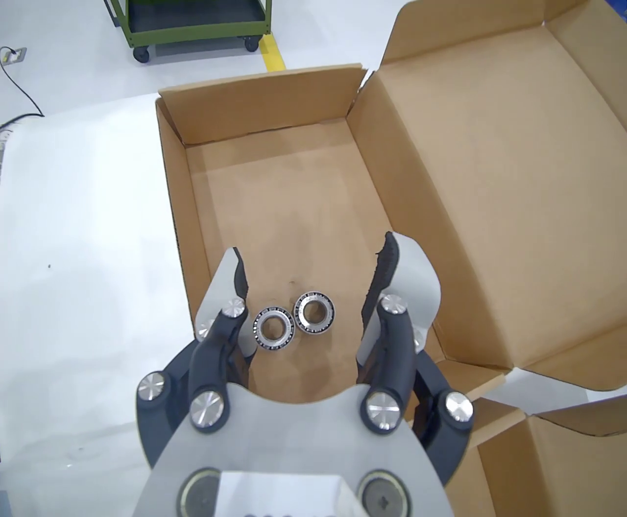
1. Where, left or right, would the cardboard box located at x=484, y=142 be in a top-bottom flipped copy of the picture?
Right
2. Would rotating the camera to the left push the cardboard box located at x=484, y=142 further from the centre of view?
Yes
